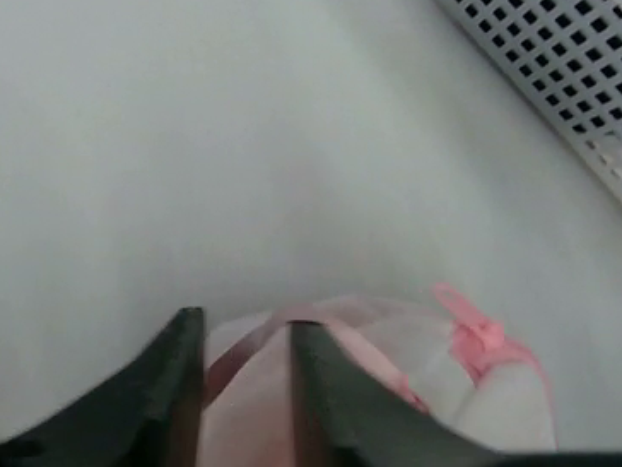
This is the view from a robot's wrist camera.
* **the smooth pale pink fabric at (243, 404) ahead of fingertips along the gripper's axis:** 1.3 centimetres.
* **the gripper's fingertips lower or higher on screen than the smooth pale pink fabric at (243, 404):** Higher.
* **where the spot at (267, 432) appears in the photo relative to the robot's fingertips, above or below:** Below.
